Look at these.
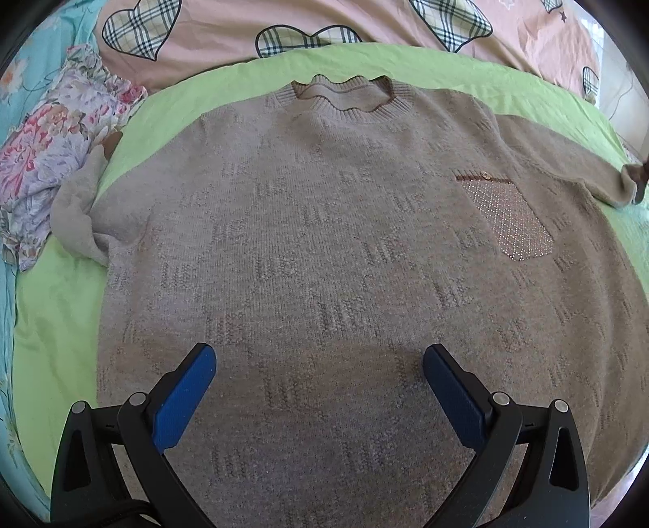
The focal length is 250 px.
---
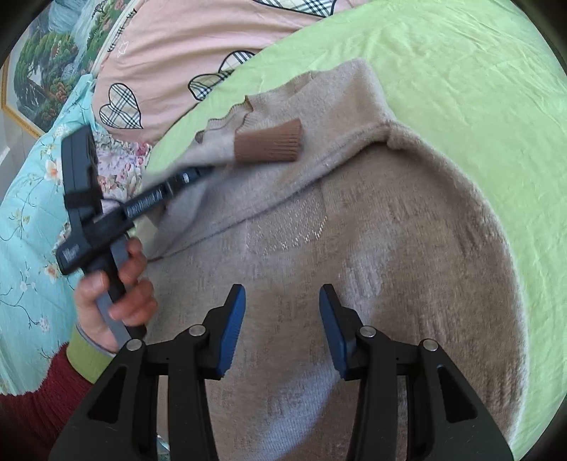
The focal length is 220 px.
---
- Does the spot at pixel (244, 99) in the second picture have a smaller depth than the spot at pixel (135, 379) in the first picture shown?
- no
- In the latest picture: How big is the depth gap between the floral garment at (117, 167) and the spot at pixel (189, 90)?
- approximately 97 mm
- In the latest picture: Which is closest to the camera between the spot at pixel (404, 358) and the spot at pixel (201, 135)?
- the spot at pixel (404, 358)
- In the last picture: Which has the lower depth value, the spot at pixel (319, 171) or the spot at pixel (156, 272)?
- the spot at pixel (319, 171)
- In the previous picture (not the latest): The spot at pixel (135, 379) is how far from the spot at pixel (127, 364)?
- approximately 12 mm
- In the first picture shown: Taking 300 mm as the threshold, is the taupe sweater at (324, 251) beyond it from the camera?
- no
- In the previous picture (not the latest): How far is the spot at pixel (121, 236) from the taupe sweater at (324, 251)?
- approximately 181 mm
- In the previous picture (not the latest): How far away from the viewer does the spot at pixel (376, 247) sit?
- approximately 151 mm
